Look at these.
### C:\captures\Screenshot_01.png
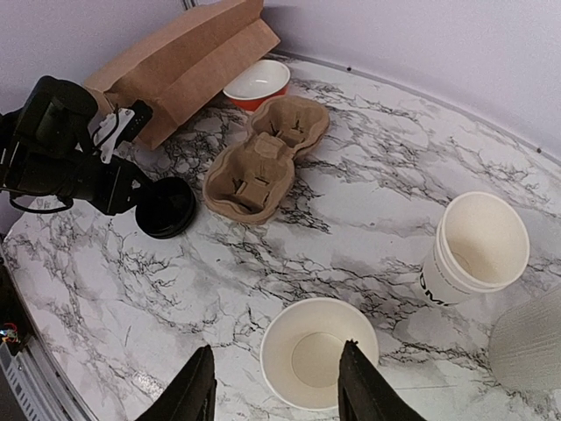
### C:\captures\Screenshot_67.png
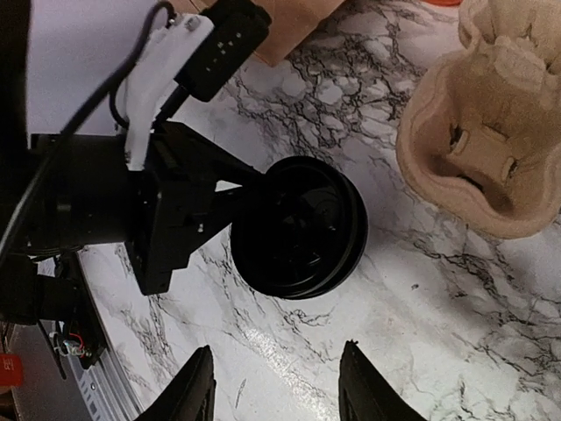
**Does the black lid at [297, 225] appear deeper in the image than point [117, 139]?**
yes

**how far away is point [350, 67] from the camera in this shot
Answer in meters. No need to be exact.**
0.26 meters

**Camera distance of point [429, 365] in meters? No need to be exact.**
0.16 meters

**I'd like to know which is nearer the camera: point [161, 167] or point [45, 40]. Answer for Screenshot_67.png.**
point [161, 167]

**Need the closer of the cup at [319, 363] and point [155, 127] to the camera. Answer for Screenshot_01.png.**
the cup at [319, 363]

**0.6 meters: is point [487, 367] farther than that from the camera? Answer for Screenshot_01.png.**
no

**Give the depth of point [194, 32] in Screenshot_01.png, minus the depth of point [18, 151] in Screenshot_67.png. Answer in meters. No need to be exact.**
0.31 meters

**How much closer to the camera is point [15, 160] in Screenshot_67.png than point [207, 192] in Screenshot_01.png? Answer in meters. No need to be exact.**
0.29 meters

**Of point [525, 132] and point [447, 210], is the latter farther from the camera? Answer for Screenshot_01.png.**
no

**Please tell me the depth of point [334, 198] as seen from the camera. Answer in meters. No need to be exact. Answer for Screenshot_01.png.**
0.40 meters

